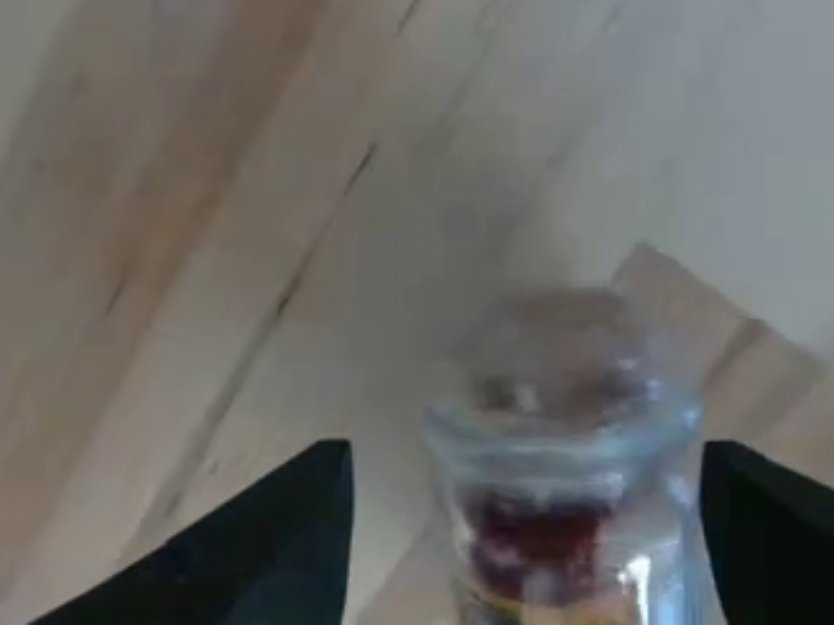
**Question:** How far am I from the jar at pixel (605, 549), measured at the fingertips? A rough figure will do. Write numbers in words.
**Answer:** Two centimetres.

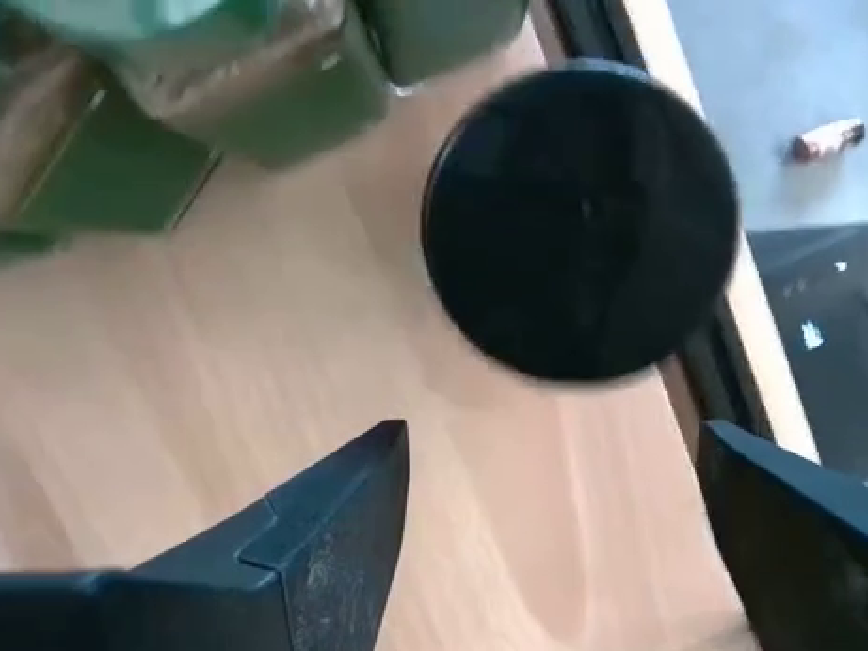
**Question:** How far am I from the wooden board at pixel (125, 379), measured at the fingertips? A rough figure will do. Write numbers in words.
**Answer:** Fifteen centimetres.

